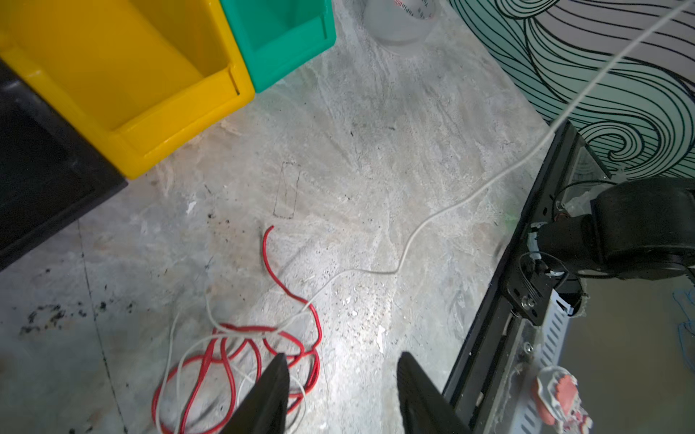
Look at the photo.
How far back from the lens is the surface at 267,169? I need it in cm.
23.8 cm.
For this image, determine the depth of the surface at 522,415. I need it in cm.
26.8 cm.
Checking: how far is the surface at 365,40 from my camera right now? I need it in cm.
33.3 cm.
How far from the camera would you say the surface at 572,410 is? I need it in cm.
24.9 cm.
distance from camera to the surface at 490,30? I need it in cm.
47.7 cm.
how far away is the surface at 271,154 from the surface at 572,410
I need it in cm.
39.0 cm.
